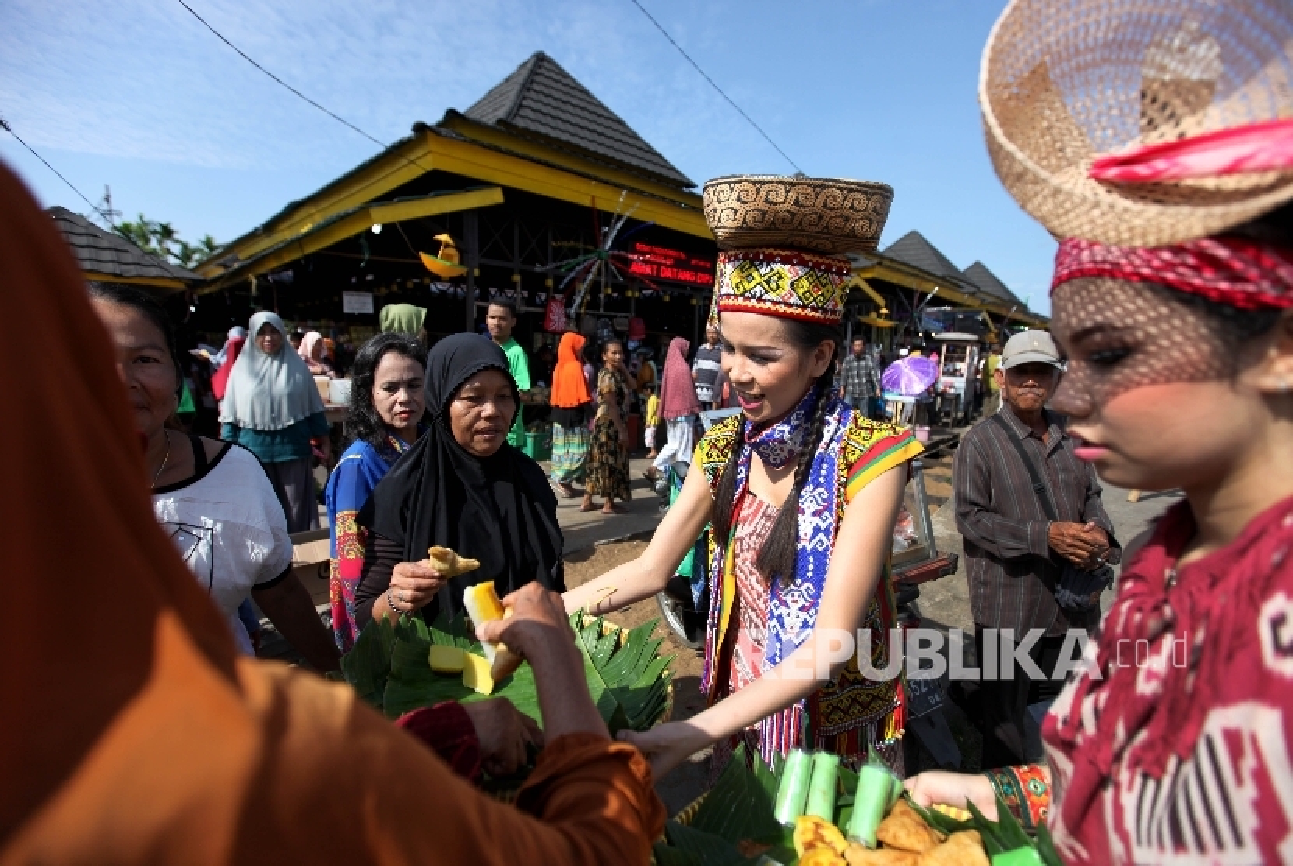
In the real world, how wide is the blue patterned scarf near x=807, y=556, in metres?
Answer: About 0.171 m.
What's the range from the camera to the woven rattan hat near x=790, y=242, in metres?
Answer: About 1.184 m.
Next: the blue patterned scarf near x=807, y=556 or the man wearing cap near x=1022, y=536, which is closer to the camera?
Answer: The blue patterned scarf.
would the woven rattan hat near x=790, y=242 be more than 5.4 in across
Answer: Yes.
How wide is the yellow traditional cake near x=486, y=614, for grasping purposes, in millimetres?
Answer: About 43 mm.
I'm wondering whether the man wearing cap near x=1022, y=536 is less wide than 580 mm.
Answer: Yes.
